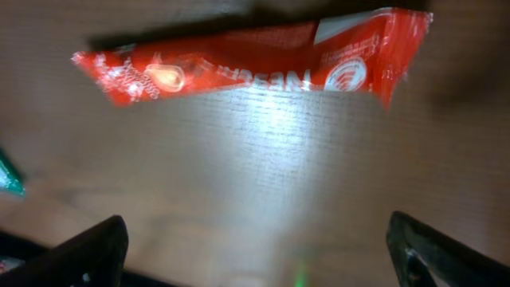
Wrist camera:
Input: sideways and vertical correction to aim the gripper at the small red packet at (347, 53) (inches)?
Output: 1.2 in right and 2.5 in up in the tool frame.
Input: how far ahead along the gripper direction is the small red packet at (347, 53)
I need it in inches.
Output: Around 0.5 in forward.
